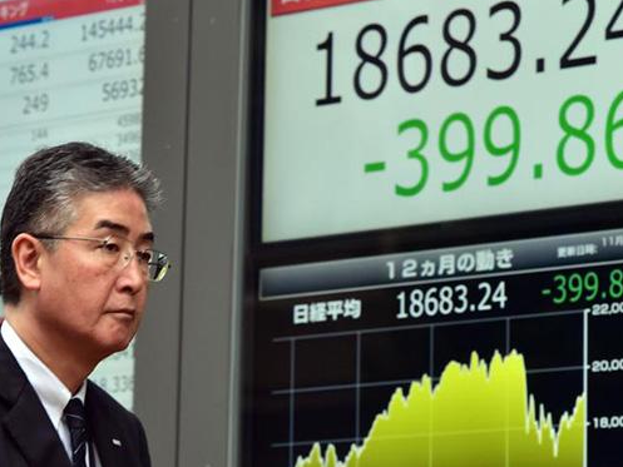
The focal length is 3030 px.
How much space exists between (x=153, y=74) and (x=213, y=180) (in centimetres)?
51

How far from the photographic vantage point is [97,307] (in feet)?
18.0

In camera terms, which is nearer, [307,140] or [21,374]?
[21,374]

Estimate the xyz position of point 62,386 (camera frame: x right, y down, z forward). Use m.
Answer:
(-0.46, 0.28, 5.53)

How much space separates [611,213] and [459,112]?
64 cm

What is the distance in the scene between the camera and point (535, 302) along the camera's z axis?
7791mm

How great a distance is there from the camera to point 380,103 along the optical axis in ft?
27.3

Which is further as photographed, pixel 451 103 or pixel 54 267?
pixel 451 103

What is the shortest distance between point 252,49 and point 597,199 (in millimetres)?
1425

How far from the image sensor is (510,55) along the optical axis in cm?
802

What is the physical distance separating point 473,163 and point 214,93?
1044mm

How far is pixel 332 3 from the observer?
336 inches

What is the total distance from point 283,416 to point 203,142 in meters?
0.92

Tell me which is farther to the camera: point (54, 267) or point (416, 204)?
point (416, 204)

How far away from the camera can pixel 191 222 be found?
345 inches

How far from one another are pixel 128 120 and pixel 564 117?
175 cm

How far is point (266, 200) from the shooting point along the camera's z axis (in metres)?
8.57

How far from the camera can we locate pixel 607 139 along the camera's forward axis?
7739mm

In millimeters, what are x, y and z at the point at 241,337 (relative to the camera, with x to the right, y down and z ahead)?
(-197, 292, 8519)

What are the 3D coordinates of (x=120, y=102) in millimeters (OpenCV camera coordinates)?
(-576, -398, 9165)

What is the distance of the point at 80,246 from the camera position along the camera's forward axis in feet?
18.0
